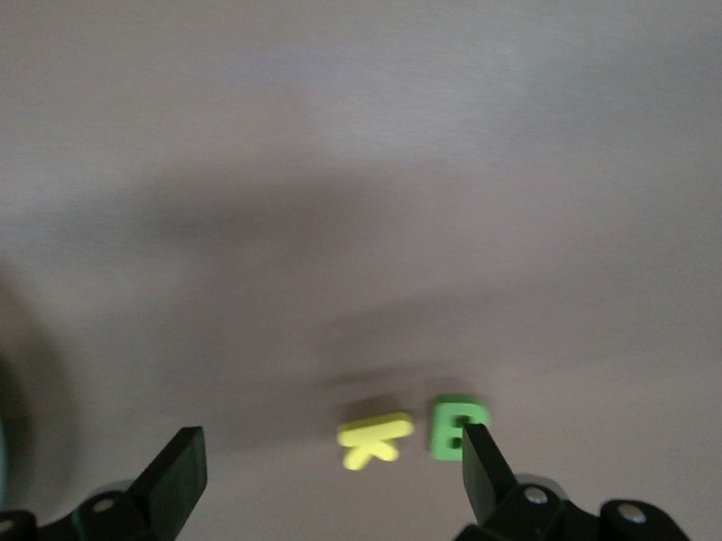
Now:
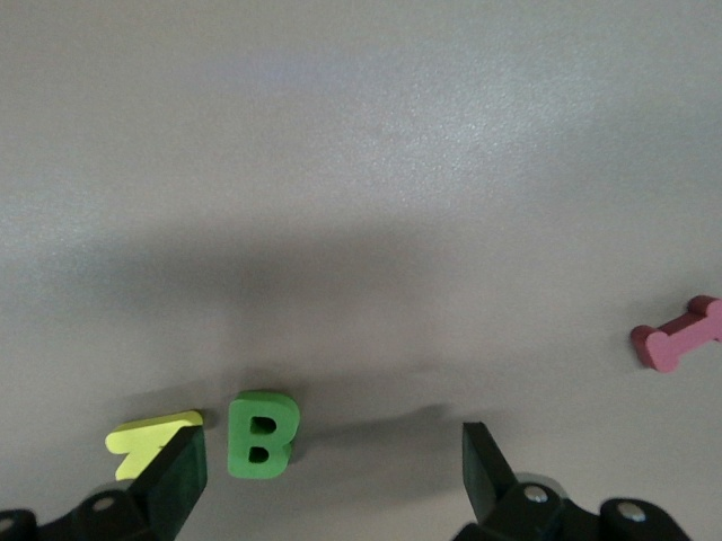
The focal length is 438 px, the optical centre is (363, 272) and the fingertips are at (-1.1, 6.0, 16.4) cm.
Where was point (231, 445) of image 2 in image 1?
[436, 436]
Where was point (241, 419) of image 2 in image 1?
[446, 417]
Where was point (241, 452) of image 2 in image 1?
[444, 441]
